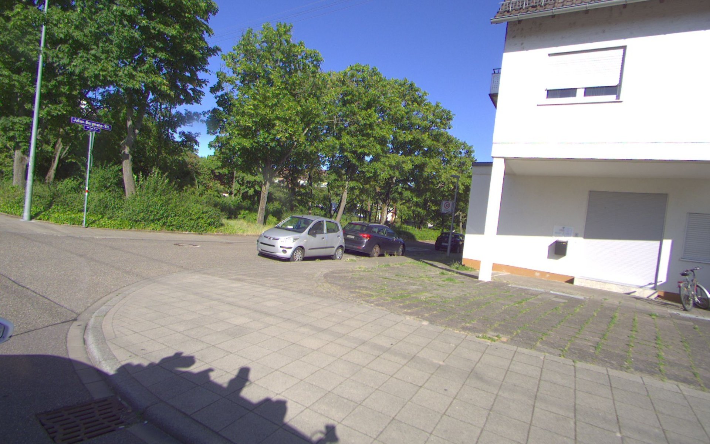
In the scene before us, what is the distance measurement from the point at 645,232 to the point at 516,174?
4029 mm

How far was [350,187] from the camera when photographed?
89.6 ft

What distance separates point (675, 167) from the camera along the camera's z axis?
8.99 meters

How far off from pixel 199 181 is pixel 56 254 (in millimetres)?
35408

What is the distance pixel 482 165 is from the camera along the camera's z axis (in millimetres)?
13740

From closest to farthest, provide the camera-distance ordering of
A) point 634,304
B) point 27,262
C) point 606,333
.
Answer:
point 606,333
point 27,262
point 634,304

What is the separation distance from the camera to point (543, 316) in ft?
21.3

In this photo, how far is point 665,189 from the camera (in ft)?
34.5

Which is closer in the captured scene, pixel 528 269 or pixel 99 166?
pixel 528 269

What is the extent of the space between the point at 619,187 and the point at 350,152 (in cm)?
1802

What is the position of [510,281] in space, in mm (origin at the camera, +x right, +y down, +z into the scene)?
(4641, 1440, 10997)

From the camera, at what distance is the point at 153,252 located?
407 inches

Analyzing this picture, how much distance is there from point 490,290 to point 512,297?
0.91 meters

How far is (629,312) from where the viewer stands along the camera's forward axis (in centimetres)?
788

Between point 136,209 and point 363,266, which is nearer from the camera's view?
point 363,266

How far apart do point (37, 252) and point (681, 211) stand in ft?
54.3

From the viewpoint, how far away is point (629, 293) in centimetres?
1069

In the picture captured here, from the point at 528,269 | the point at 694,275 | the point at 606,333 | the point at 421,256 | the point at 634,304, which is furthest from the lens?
the point at 421,256

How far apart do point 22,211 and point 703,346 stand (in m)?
19.7

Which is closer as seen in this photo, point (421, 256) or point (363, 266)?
point (363, 266)

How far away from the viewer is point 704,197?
394 inches

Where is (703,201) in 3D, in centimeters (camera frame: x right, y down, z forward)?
(952, -79, 1001)

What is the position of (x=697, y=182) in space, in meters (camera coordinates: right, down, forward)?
(9.44, -1.31, 10.09)
